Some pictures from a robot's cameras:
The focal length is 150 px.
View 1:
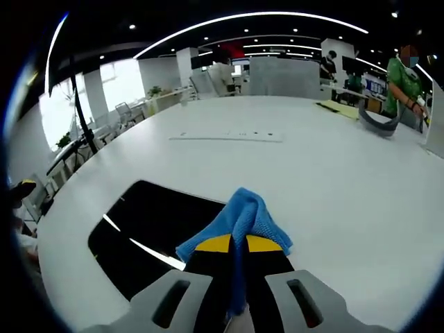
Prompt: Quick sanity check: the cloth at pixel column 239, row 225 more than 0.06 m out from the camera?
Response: yes

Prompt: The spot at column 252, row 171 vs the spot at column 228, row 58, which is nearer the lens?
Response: the spot at column 252, row 171

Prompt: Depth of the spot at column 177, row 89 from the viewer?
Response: 3.58 m

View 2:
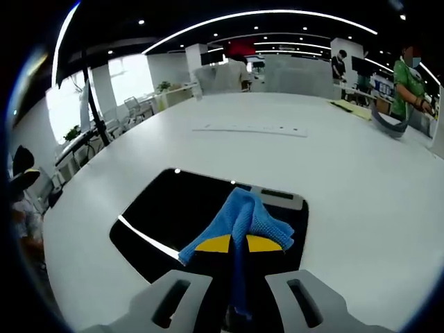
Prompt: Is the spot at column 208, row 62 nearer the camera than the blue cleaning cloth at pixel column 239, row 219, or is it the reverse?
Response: the blue cleaning cloth at pixel column 239, row 219

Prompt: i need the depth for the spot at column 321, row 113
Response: 0.41 m

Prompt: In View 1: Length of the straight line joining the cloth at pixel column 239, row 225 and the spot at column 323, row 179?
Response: 0.15 m

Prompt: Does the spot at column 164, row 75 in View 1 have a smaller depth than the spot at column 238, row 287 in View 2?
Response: no

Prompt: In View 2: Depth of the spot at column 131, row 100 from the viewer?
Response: 2.83 m

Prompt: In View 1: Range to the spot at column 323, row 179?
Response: 0.18 m

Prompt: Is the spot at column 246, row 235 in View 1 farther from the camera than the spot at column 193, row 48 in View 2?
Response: no

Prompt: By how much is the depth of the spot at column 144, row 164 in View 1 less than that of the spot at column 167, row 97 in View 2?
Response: 2.83 m

